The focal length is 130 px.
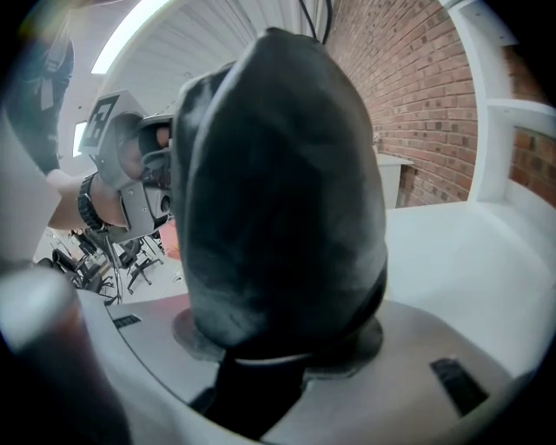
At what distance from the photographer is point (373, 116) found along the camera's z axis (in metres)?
0.886

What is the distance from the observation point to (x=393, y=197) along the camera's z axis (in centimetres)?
72.8

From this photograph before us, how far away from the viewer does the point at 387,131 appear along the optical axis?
0.761 meters

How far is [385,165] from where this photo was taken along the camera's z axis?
634 mm

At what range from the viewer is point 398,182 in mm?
667
